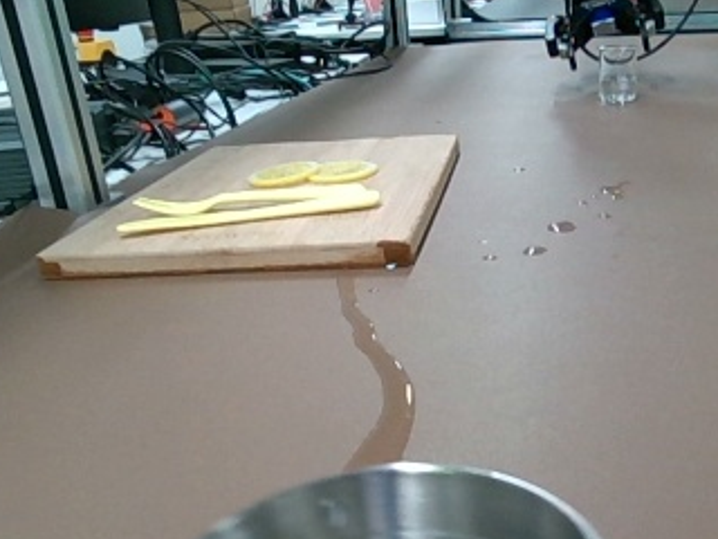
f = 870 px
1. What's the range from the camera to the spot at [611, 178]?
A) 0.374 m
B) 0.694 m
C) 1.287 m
B)
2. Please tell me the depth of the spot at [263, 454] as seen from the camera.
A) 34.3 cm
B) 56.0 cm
A)
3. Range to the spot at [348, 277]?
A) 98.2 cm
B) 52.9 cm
B)
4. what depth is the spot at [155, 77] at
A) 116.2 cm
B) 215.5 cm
A)
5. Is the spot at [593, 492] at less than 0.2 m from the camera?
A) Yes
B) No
B)
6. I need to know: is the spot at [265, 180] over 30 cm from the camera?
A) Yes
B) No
A)
